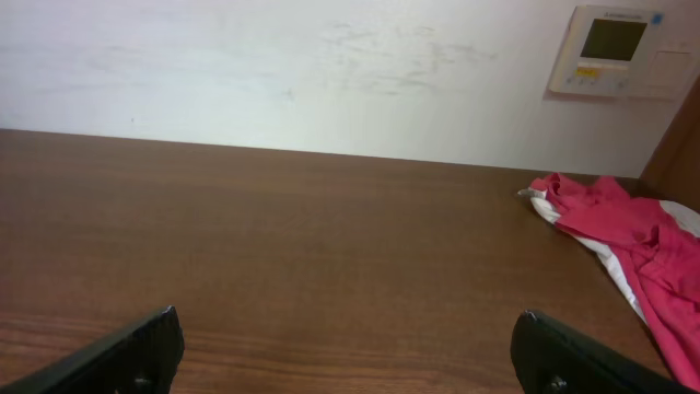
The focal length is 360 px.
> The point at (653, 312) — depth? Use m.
0.340 meters from the camera.
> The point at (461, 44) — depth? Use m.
0.548 meters from the camera.
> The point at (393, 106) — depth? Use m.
0.594 meters from the camera.
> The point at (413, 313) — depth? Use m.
0.326 meters from the camera.
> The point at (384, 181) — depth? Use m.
0.555 meters from the camera.
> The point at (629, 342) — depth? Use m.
0.317 meters from the camera.
